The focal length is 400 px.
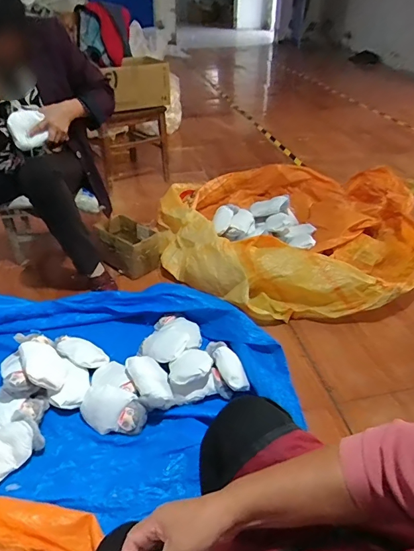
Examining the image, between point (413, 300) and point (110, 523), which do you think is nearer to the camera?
point (110, 523)

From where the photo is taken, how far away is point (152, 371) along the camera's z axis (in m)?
1.097

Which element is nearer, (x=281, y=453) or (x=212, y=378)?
(x=281, y=453)

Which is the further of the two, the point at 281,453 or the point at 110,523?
the point at 110,523

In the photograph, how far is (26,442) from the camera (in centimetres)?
94.2

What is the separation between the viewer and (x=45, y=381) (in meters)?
1.020

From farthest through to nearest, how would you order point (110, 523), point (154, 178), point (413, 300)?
1. point (154, 178)
2. point (413, 300)
3. point (110, 523)

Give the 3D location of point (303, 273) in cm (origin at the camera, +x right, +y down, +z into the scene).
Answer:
(33.2, -0.4, 138.8)

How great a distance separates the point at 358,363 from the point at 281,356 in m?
0.274

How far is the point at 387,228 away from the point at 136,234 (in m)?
1.166

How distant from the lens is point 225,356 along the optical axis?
1.141 meters

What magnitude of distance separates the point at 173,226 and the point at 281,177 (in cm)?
75.9

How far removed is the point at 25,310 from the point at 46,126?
594 millimetres

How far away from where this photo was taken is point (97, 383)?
3.497 ft

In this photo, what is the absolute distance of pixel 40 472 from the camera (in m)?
0.930

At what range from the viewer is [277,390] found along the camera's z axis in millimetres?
1050

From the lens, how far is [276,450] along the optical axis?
521mm

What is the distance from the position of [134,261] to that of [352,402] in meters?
0.911

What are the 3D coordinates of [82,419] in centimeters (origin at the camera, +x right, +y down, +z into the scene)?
(-33.5, 38.7, 104.0)

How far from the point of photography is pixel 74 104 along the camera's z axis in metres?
1.304

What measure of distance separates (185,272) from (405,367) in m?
0.807

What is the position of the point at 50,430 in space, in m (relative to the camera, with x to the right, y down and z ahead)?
(-0.417, 0.415, 1.029)

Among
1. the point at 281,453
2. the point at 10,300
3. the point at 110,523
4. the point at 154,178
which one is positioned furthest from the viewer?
the point at 154,178
